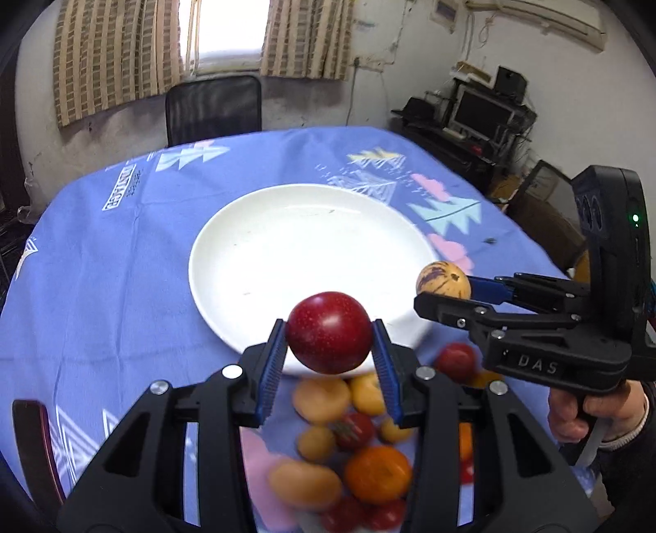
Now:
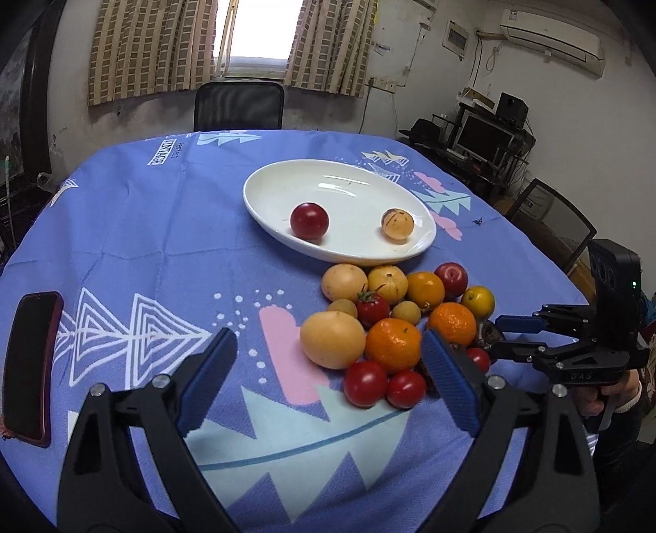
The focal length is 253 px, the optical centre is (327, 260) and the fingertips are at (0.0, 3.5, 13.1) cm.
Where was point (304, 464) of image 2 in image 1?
out of view
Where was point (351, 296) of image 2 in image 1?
[330, 421]
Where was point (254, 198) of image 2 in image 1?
[204, 264]
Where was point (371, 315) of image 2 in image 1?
[353, 444]
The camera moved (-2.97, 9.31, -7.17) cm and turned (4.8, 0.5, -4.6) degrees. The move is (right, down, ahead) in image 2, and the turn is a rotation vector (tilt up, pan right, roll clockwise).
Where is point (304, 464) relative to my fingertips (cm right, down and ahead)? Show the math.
Match in image 1: out of view, so can't triangulate
Depth by eye ≈ 11.5 cm
Right of the camera ≈ -1.4 cm
Down from the camera ≈ 12.3 cm
Offset = (right, down, depth) - fingertips = (-1.4, 12.3, 11.5) - (0.0, 3.5, 13.1) = (-1.4, 8.8, -1.6) cm
Between the fingers? no
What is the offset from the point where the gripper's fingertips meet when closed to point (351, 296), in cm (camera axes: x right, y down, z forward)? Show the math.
Match in image 1: (330, 421)
Lens distortion: too large to triangulate
Depth by eye ≈ 21.4 cm
Right of the camera = (x - centre x) * depth / focal length = (351 - 327) * 21.4 / 253 = 2.0 cm
Down from the camera = (y - centre y) * depth / focal length = (296 - 260) * 21.4 / 253 = 3.0 cm
Offset = (right, down, depth) - fingertips = (2.0, 3.0, 21.4) - (0.0, 3.5, 13.1) = (2.0, -0.5, 8.3) cm
Between the fingers? no
